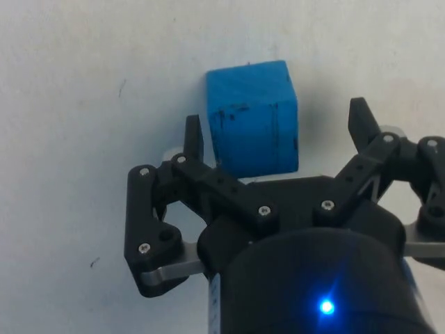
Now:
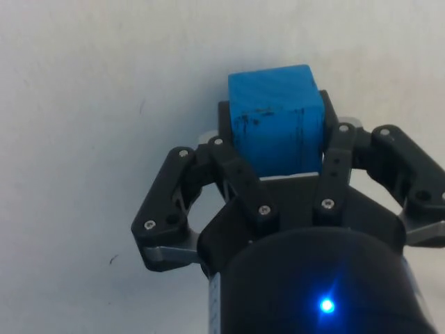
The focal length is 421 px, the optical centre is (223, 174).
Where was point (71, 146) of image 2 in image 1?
[40, 136]
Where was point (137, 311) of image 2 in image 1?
[124, 316]
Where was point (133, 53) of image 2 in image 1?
[108, 24]
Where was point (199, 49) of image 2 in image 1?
[188, 18]
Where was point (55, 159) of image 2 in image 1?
[22, 152]
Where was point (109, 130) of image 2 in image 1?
[83, 117]
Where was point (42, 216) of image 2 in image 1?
[10, 216]
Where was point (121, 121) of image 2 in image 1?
[97, 107]
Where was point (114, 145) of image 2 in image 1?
[90, 134]
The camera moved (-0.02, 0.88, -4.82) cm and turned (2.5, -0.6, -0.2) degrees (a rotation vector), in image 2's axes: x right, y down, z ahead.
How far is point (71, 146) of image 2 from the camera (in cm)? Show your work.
In image 1: (40, 136)
Lens distortion: small
Without the rotation = (40, 136) rotated by (-2.5, 0.6, 0.2) degrees = (46, 154)
Disparity in x = 46 - 71 = -25 px
Pixels from centre = 46 - 223 = -177 px
Depth = (focal length * move right - pixels from centre * move ahead) / disparity = (421 * (-0.02) - (-177) * (-4.82)) / (-25) = (-8.42 - 853.14) / (-25) = -861.56 / (-25) = 34.5 cm
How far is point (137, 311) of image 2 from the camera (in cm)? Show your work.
In image 1: (124, 316)
Lens distortion: small
Without the rotation = (124, 316) rotated by (-2.5, 0.6, 0.2) degrees = (127, 336)
Disparity in y = 336 - 311 = 25 px
Pixels from centre = 336 - 174 = 162 px
Depth = (focal length * move down - pixels from centre * move ahead) / disparity = (421 * 0.88 - 162 * (-4.82)) / 25 = (370.48 - (-780.84)) / 25 = 1151.32 / 25 = 46.1 cm
